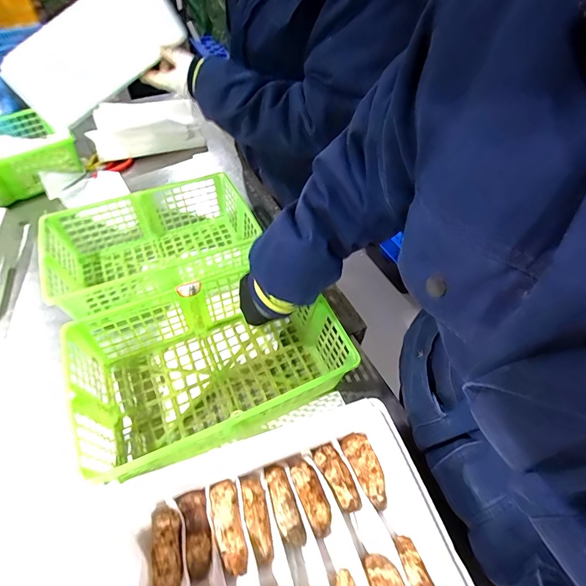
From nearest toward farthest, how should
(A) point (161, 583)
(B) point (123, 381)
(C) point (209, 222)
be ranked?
(A) point (161, 583)
(B) point (123, 381)
(C) point (209, 222)

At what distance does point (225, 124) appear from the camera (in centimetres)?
59.6

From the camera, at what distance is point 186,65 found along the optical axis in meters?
0.59

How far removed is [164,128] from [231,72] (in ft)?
1.34

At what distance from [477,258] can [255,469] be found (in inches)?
12.77

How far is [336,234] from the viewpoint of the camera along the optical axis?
404 millimetres

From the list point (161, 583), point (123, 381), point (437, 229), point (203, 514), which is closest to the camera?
point (437, 229)

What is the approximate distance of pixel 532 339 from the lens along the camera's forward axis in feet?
0.49

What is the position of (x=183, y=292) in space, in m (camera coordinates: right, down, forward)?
(-0.158, 0.000, 0.509)

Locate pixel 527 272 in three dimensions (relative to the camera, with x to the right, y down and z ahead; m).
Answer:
(0.120, -0.011, 0.179)

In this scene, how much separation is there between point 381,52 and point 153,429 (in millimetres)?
611

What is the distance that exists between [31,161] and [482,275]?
880 millimetres

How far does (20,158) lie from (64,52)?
224 mm

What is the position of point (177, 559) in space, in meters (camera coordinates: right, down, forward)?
(-0.108, 0.247, 0.326)

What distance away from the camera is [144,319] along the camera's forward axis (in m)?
0.52

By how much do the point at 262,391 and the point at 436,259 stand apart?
384mm

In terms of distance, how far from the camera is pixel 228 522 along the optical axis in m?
0.35

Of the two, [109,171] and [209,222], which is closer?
[209,222]

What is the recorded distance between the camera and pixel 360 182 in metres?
0.38

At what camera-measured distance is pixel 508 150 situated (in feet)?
0.54

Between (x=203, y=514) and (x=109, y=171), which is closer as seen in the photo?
(x=203, y=514)

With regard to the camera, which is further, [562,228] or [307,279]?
[307,279]

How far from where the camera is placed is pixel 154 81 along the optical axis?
0.61 metres
